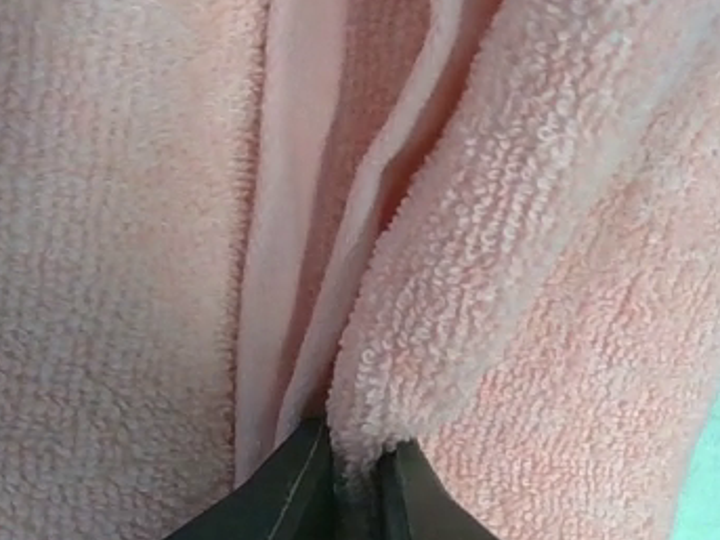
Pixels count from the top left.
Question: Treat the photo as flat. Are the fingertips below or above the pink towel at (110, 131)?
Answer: below

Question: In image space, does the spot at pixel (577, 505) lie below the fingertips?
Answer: yes

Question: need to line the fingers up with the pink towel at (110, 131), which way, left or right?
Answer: left

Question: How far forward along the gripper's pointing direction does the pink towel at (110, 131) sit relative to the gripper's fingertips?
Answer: 22 mm

